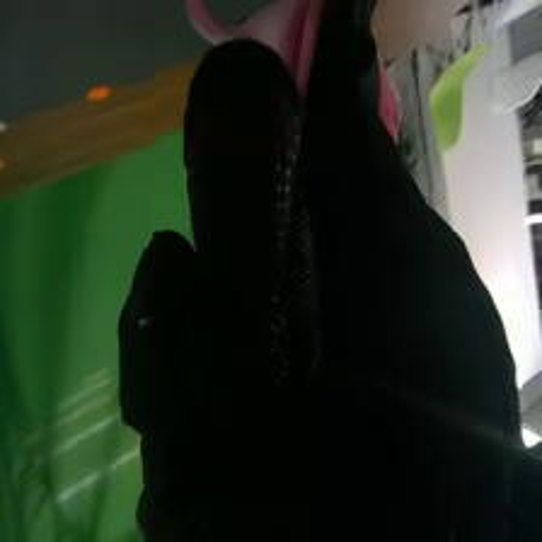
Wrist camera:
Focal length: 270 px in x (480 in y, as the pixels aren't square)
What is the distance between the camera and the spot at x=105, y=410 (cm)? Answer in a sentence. Looking through the camera, the spot at x=105, y=410 is about 120 cm away.
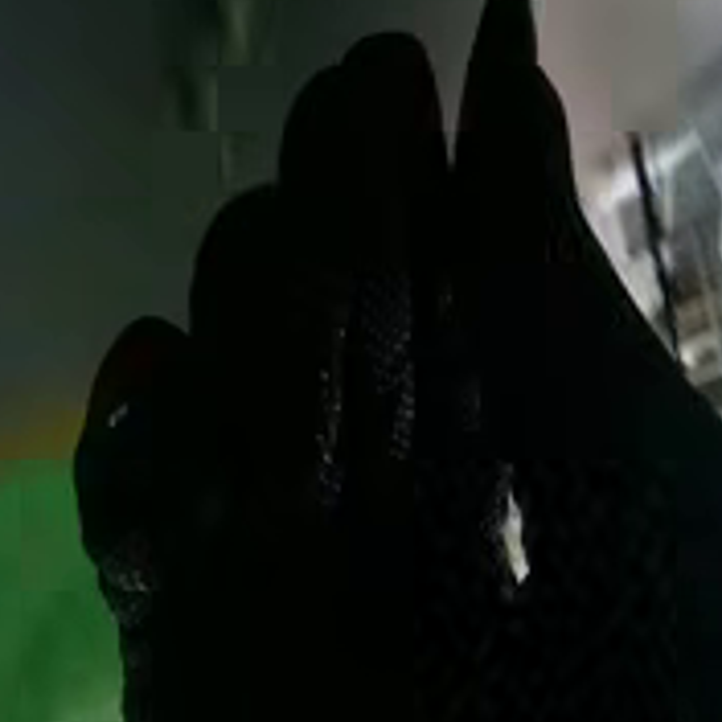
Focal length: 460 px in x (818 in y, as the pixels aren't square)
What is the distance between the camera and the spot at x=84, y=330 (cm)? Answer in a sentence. Looking through the camera, the spot at x=84, y=330 is about 27 cm away.
